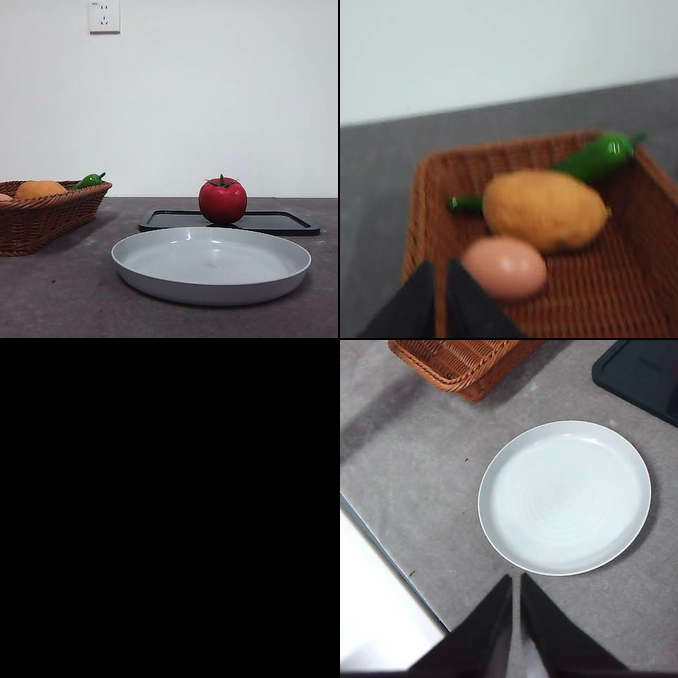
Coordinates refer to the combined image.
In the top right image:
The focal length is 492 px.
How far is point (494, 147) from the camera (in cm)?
46.7
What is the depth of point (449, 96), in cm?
75.4
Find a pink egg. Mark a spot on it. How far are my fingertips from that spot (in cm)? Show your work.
Where the fingertips would meet: pixel (444, 274), depth: about 12.3 cm
Pink egg: pixel (503, 268), depth: about 33.1 cm
Ahead = object depth - fingertip depth = 33.1 - 12.3 = 20.8 cm
Right of the fingertips: about 4.1 cm
Down from the fingertips: about 4.6 cm
Total distance = sqrt(ahead^2 + right^2 + down^2) = sqrt(20.8^2 + 4.1^2 + 4.6^2) = 21.7 cm
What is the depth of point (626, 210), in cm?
40.1
